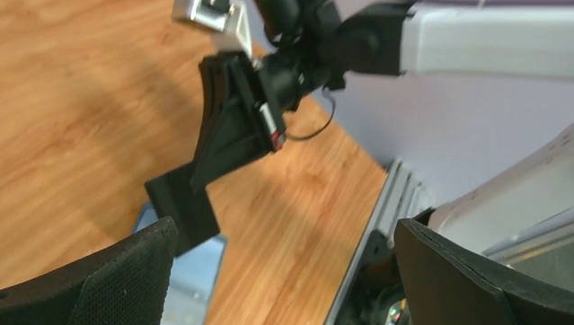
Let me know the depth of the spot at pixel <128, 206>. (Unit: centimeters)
41.6 centimeters

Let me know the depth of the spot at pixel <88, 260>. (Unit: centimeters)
9.8 centimeters

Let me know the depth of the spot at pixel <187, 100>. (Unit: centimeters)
54.6 centimeters

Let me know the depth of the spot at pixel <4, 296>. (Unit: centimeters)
7.2 centimeters

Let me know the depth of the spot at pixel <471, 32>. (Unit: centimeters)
31.4 centimeters

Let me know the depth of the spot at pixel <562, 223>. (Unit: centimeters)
69.9 centimeters

